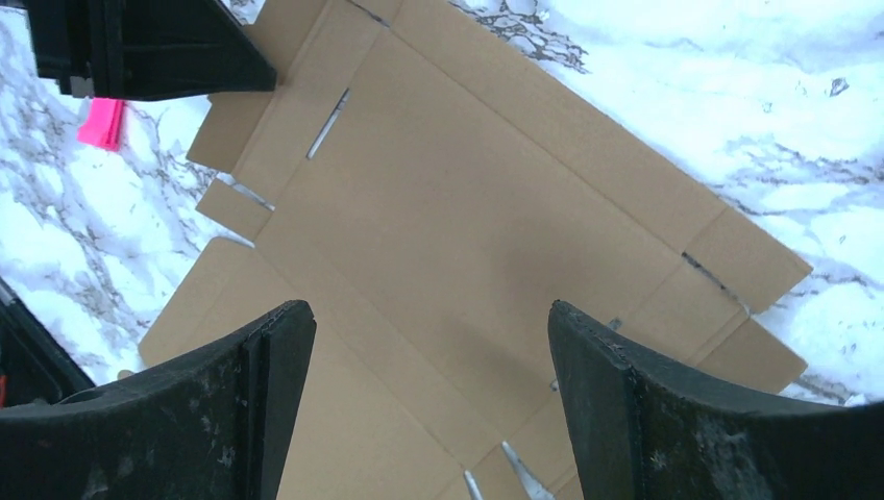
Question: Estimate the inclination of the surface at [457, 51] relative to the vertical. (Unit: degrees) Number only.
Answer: 90

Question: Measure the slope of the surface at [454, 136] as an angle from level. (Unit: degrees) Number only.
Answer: 0

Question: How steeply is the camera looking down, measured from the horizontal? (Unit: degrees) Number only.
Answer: 69

